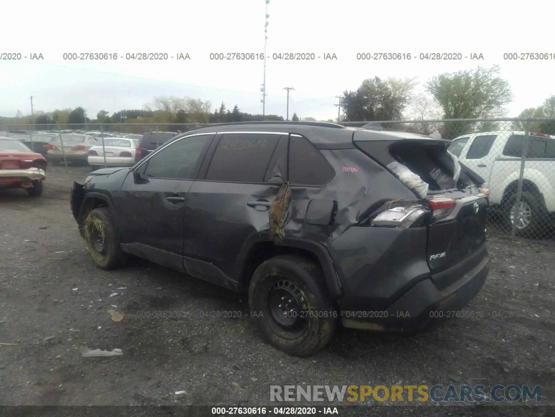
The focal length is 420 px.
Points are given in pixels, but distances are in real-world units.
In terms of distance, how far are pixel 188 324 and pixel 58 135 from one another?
58.1 ft

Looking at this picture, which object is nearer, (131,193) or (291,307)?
(291,307)

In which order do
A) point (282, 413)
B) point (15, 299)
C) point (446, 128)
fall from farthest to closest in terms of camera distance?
point (446, 128), point (15, 299), point (282, 413)

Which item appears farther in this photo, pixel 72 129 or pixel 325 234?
pixel 72 129

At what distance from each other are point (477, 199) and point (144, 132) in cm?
1409

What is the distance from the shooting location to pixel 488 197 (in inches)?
141

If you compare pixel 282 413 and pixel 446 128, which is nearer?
pixel 282 413

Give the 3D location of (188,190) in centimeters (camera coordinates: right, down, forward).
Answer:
(-84, -17, 393)

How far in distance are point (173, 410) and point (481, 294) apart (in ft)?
11.5

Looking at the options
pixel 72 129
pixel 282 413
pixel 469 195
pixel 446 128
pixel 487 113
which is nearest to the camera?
pixel 282 413

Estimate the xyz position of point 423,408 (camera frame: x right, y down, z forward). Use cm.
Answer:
(96, 131, 275)

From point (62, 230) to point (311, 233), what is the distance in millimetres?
5763

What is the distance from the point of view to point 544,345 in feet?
11.6

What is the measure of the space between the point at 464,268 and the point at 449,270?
26 cm

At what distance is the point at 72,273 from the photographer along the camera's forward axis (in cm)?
504

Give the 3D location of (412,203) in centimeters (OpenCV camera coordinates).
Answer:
(89, -3, 276)

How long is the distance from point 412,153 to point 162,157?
2.61 m

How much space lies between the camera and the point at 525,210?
6957mm

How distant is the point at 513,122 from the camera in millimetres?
7234

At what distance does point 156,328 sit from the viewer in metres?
3.72

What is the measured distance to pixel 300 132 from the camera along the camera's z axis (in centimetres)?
337

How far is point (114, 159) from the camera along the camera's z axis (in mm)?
14625

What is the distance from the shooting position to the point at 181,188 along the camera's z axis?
158 inches
